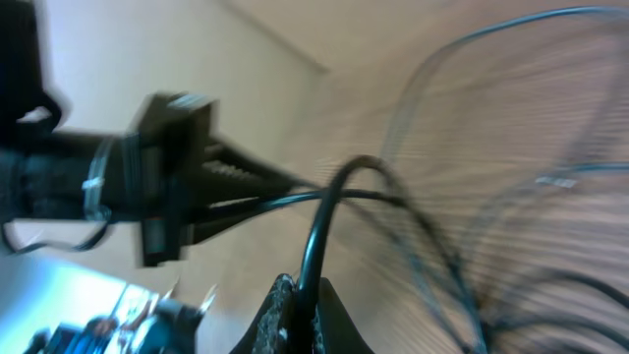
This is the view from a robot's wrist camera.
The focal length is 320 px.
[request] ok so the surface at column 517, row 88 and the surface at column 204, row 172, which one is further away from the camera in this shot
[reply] surface at column 517, row 88
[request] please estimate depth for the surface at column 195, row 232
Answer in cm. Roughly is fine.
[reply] 20
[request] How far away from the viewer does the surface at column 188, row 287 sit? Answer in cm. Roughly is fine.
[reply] 87
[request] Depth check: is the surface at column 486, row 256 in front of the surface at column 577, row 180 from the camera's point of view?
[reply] no
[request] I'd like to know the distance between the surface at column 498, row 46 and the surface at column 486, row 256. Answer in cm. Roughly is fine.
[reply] 22
